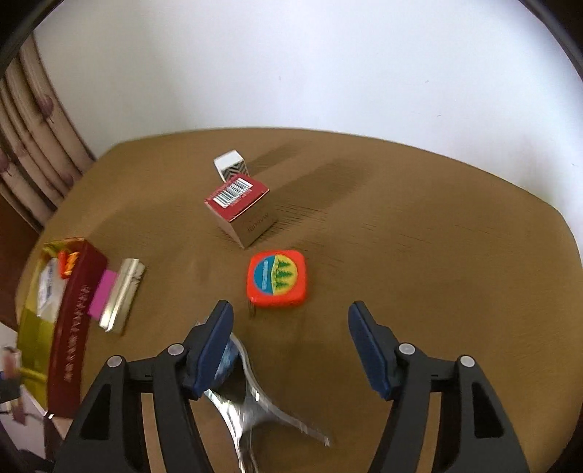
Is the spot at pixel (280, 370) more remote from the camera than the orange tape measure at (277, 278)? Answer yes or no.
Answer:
No.
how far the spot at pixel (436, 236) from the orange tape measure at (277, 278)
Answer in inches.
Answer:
Close to 6.1 in.
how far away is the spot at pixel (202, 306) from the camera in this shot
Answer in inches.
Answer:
7.1 in, roughly.
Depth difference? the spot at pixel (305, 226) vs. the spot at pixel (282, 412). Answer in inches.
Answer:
Approximately 3.5 in.
